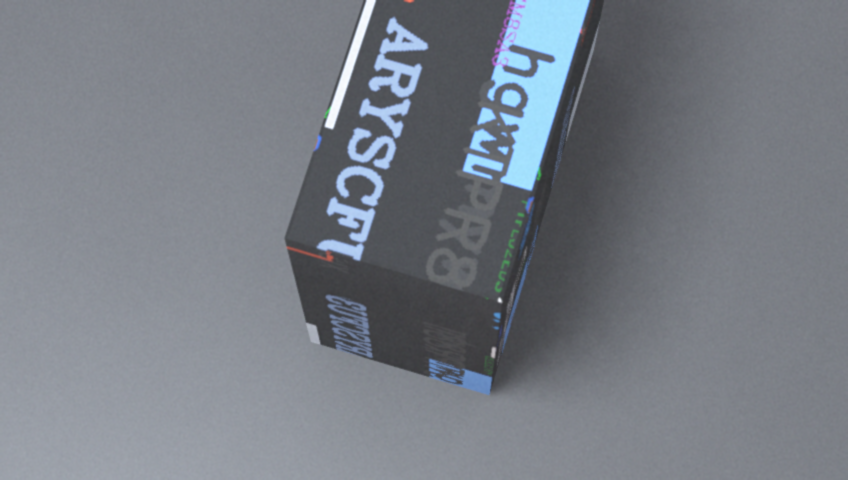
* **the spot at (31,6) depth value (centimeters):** 53
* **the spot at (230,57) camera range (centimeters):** 53
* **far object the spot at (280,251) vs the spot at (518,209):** spot at (280,251)
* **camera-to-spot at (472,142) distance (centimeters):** 42
